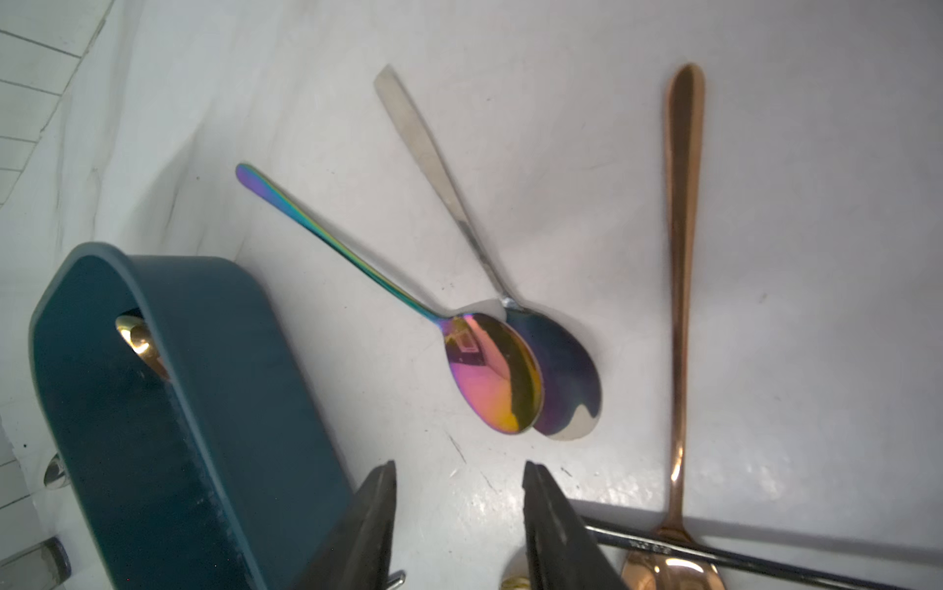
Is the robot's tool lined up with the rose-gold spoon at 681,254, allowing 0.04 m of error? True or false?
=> false
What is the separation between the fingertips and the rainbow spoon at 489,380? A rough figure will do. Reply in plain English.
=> The gap from the gripper tips to the rainbow spoon at 489,380 is around 0.04 m.
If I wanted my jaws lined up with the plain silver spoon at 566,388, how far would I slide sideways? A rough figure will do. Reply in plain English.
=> Measured sideways from the fingers, the position of the plain silver spoon at 566,388 is 0.04 m right.
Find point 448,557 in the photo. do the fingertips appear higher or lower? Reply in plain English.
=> In the photo, the fingertips appear higher than point 448,557.
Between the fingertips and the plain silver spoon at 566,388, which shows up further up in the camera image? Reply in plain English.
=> The plain silver spoon at 566,388 is further up in the camera image.
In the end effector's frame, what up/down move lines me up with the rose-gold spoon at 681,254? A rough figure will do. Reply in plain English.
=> In the gripper's frame, the vertical correction needed to align with the rose-gold spoon at 681,254 is 0.05 m up.
